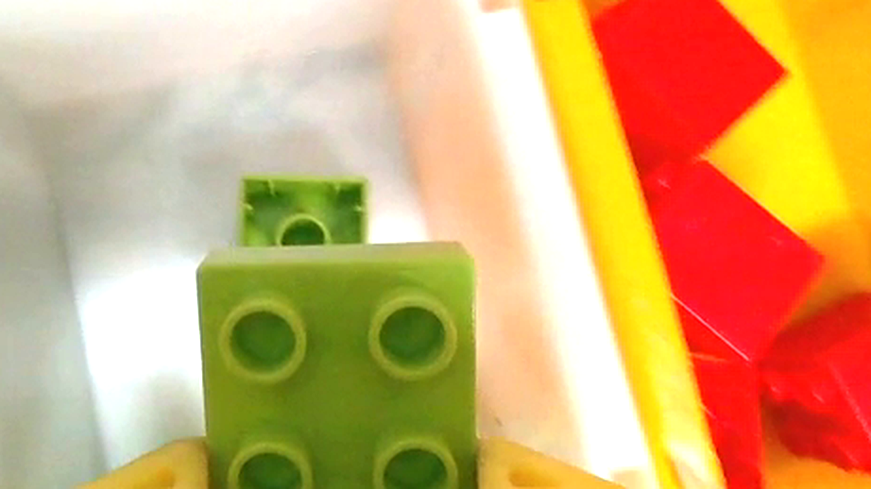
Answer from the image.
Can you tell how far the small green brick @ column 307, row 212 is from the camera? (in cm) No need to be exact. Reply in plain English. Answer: The depth is 18 cm.
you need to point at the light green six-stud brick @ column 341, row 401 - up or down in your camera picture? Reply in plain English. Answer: Up.
